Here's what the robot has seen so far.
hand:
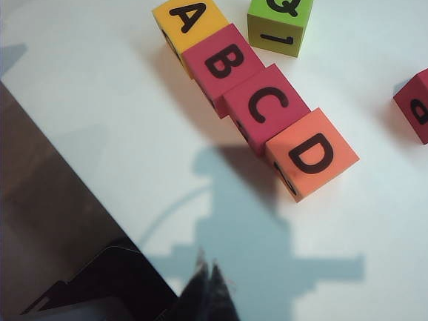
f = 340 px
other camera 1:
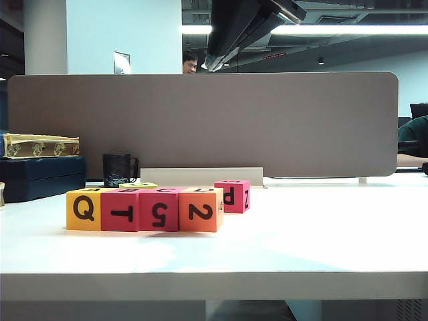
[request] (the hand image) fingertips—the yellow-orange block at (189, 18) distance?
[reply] 23.8 cm
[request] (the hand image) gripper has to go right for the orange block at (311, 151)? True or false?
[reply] true
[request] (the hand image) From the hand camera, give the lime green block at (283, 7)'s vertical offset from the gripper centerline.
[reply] up by 3.0 cm
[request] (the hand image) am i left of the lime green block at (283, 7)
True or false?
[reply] true
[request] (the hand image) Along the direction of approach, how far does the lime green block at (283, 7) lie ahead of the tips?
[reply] 23.7 cm
